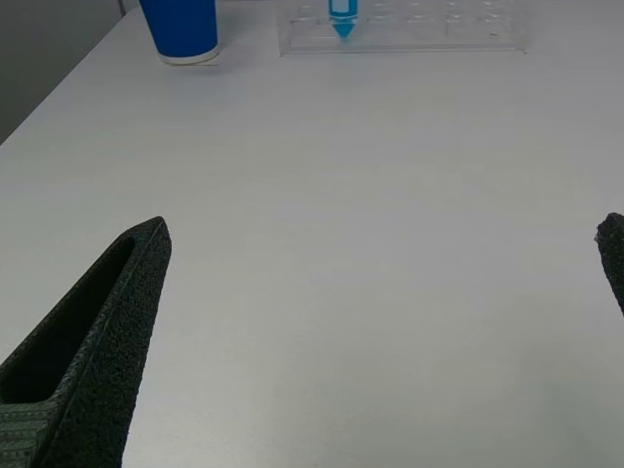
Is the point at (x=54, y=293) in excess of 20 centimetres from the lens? yes
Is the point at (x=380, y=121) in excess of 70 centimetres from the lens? no
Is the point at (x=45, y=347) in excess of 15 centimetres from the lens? no
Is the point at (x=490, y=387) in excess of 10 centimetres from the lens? yes
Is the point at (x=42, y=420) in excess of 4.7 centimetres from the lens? yes
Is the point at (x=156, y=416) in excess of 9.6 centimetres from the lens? yes
